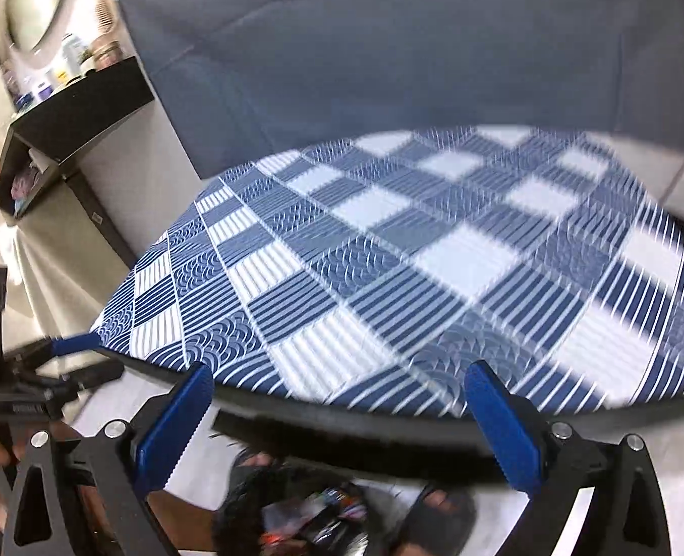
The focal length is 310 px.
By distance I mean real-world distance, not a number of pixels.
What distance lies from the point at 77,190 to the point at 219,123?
2.250 ft

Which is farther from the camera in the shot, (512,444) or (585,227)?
(585,227)

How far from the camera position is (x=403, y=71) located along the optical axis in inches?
16.52

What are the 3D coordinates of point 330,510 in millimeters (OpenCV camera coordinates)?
(-18, 389, 411)

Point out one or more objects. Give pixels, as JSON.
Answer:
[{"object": "black shelf", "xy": [77, 111]}]

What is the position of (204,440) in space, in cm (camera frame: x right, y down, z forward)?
(-33.4, 39.7, 62.7)

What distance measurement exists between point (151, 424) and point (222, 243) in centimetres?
36.8

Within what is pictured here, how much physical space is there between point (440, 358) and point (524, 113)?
0.461 m

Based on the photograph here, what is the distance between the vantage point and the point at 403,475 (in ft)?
1.425

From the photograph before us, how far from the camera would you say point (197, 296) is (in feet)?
1.093

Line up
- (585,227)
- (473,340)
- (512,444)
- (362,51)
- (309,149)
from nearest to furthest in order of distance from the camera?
(512,444), (473,340), (585,227), (362,51), (309,149)

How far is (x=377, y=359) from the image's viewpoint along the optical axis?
214 mm

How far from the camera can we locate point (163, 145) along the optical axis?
64.5 cm

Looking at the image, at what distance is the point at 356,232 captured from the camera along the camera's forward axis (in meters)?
0.337

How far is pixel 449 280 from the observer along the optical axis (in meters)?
0.250

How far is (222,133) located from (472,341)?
0.633 meters

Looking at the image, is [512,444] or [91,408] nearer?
[512,444]

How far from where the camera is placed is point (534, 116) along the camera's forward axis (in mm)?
402
